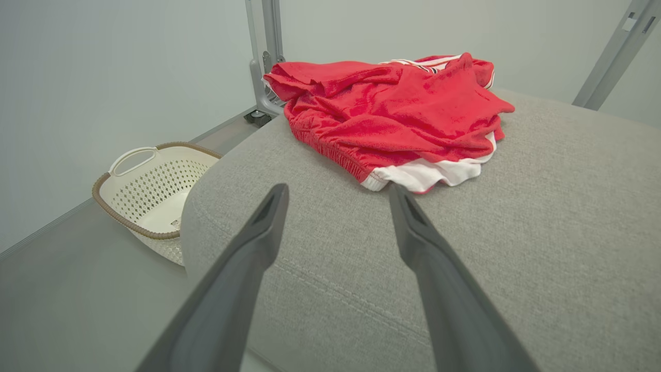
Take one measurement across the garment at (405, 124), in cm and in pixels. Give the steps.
Real span ≈ 23.5 cm
Opposite edges: (292, 130), (499, 120)
Span in pixels = √((499 - 292)² + (130 - 120)²) = 207 px
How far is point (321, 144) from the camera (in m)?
0.249
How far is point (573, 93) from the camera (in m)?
0.643
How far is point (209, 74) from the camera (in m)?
0.760
